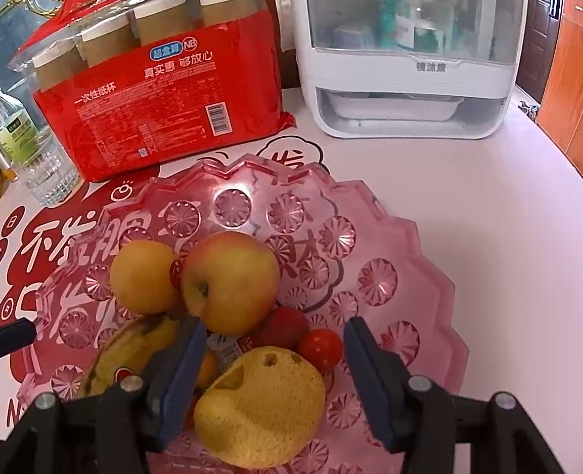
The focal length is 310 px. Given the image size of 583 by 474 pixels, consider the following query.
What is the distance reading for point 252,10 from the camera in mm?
252

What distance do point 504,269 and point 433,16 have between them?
248 millimetres

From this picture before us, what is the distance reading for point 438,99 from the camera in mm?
294

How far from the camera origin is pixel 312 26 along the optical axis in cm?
23.8

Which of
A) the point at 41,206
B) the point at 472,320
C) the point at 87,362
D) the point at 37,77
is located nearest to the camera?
the point at 87,362

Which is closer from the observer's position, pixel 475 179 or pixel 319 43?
pixel 319 43

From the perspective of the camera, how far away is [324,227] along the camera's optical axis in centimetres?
21.8

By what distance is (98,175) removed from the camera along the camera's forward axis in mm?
343

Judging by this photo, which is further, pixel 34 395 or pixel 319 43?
pixel 319 43

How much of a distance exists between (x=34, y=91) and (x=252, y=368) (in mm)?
387

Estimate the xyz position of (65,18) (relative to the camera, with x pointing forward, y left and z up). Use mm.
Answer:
(204, 241, 243)

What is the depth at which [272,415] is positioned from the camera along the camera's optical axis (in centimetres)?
12.5

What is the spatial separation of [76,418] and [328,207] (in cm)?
19.1

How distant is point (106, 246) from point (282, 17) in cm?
32.4

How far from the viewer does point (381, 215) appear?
190 millimetres

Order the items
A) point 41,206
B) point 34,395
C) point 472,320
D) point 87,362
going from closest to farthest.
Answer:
point 34,395 < point 87,362 < point 472,320 < point 41,206

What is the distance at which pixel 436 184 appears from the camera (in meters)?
0.293

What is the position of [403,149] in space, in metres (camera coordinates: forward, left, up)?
(0.330, -0.130, 0.100)

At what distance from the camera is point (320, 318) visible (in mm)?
208

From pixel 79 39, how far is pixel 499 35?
1.471 feet

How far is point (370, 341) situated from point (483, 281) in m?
0.182

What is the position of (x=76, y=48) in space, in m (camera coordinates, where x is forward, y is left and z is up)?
(0.229, 0.230, 0.208)

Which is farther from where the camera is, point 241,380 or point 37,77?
point 37,77
